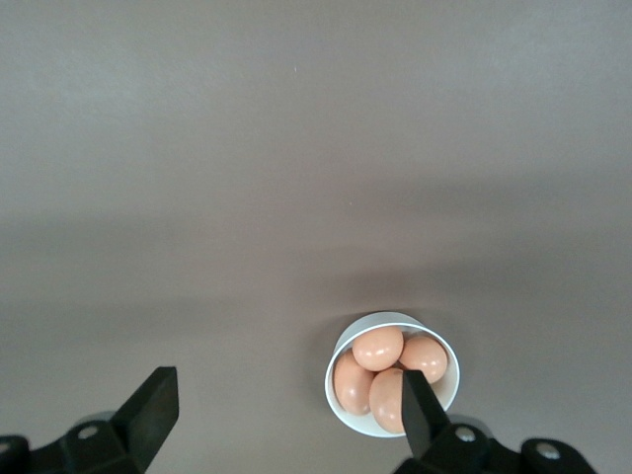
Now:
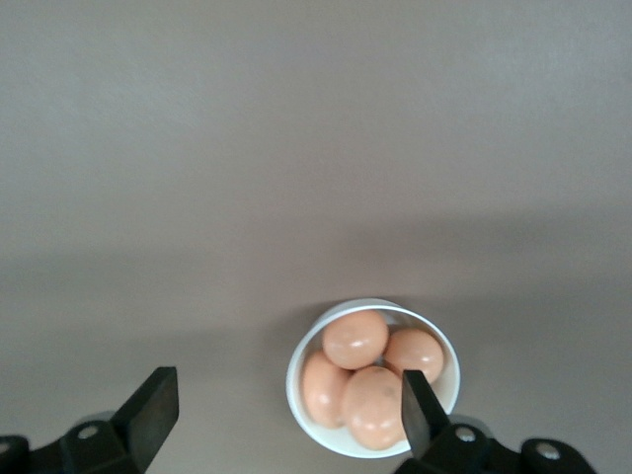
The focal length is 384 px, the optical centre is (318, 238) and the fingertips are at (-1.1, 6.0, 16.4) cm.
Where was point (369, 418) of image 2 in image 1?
[390, 410]
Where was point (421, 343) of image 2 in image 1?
[429, 350]
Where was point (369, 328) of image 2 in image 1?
[389, 339]
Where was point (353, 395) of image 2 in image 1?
[377, 391]
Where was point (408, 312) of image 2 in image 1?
[419, 327]
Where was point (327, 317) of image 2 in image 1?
[355, 332]
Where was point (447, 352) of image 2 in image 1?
[450, 356]
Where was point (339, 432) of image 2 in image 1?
[365, 418]
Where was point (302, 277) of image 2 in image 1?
[333, 295]
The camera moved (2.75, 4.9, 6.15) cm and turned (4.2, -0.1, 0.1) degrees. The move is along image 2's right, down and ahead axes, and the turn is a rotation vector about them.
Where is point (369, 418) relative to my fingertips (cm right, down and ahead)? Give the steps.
Match in image 1: (390, 410)
Lens distortion: small
Without the rotation = (390, 410) rotated by (-4.2, 0.1, -0.1) degrees = (394, 445)
Shift in y = 445 - 418 = 27 px
Pixels from centre = 445 - 238 = 207 px
Depth = (focal length * move down - pixels from centre * move ahead) / shift = (384 * 4.9 - 207 * 6.15) / 27 = (1881.6 - 1273.05) / 27 = 608.55 / 27 = 22.5 cm
Right of the camera = (x - centre x) * depth / focal length = (369 - 318) * 22.5 / 384 = 3.0 cm
Down from the camera = (y - centre y) * depth / focal length = (418 - 238) * 22.5 / 384 = 10.5 cm
From the fingertips = (right, down, depth) - fingertips = (3.0, 10.5, 22.5) - (-1.1, 6.0, 16.4) = (4.1, 4.5, 6.1) cm
Is that point where the fingertips would close? no
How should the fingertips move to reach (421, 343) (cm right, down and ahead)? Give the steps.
Match in image 1: (429, 350)
Lens distortion: small
Without the rotation = (429, 350) rotated by (-4.2, 0.1, -0.1) degrees = (433, 381)
Shift in y = 381 - 343 = 38 px
Pixels from centre = 381 - 238 = 143 px
Depth = (focal length * move down - pixels from centre * move ahead) / shift = (384 * 4.9 - 143 * 6.15) / 38 = (1881.6 - 879.45) / 38 = 1002.15 / 38 = 26.4 cm
Right of the camera = (x - centre x) * depth / focal length = (421 - 318) * 26.4 / 384 = 7.1 cm
Down from the camera = (y - centre y) * depth / focal length = (343 - 238) * 26.4 / 384 = 7.2 cm
From the fingertips = (right, down, depth) - fingertips = (7.1, 7.2, 26.4) - (-1.1, 6.0, 16.4) = (8.2, 1.2, 10.0) cm
Is that point where the fingertips would close? no
